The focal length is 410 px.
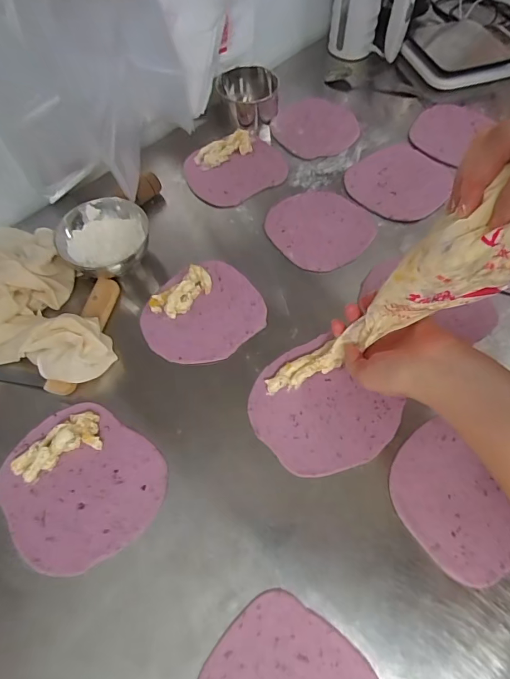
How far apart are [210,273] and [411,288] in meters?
0.282

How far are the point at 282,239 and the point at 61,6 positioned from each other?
1.079ft

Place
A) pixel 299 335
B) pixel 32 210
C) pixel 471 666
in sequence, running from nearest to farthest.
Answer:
1. pixel 471 666
2. pixel 299 335
3. pixel 32 210

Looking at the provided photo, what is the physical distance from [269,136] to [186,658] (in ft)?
2.183

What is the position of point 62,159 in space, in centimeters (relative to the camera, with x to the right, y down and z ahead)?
(-24.7, -23.1, 52.9)

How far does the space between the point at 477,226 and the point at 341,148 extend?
1.474ft

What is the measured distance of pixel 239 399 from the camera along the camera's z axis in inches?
17.57

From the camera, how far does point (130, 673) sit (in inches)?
13.13

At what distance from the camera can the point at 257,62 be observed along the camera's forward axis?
2.364ft

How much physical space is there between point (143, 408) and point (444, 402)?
0.293 m

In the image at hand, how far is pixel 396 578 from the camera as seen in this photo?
0.363 m

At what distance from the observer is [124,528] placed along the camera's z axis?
0.383 m

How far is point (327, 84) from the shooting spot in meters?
0.717

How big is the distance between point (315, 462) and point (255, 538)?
90 mm

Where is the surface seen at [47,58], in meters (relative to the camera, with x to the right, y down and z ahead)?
(-0.227, -0.308, 0.452)

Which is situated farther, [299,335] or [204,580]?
[299,335]

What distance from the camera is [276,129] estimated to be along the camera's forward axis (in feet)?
2.139

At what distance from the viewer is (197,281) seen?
504mm

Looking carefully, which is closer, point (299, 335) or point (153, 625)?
point (153, 625)

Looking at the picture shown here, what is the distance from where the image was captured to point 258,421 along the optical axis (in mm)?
429

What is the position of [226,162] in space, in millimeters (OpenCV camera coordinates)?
(-42, -266, 619)

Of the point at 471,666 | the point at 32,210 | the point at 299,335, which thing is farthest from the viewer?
the point at 32,210

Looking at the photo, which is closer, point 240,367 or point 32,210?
point 240,367
